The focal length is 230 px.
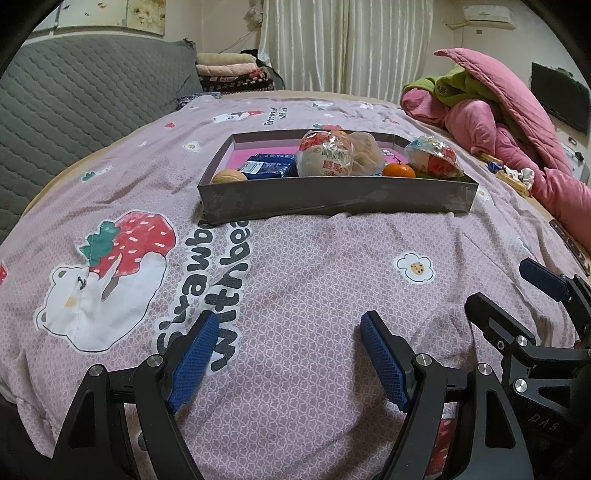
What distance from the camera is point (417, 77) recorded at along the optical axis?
195.7 centimetres

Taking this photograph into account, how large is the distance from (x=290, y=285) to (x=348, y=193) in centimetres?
9.7

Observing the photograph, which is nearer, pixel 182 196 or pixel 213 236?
pixel 213 236

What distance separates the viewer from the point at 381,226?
182 millimetres

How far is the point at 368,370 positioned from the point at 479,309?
0.248 feet

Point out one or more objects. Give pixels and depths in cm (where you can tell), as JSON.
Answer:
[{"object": "grey shallow box", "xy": [332, 198], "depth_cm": 18.7}, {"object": "pink strawberry-bear sheet", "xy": [122, 259], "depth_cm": 14.9}, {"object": "walnut-like nut", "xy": [229, 177], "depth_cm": 17.6}, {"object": "grey quilted headboard", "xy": [74, 107]}, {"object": "blue packet", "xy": [270, 166], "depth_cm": 20.5}]

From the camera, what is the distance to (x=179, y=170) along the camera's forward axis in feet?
0.96

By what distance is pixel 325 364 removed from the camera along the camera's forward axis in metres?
0.10

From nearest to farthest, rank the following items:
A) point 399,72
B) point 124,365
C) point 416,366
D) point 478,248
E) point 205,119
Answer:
point 416,366, point 124,365, point 478,248, point 205,119, point 399,72

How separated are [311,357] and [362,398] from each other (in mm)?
34

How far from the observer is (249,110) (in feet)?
2.01

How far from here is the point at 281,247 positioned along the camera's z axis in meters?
0.17

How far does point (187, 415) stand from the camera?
8.0cm

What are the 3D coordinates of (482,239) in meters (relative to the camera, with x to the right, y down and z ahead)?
(0.195, -0.014, 0.173)

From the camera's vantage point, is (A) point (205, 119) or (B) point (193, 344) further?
(A) point (205, 119)

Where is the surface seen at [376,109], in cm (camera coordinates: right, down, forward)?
(32.0, -54.4, 69.9)

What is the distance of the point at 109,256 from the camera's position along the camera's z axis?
0.508 ft

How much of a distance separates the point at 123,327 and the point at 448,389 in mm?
169
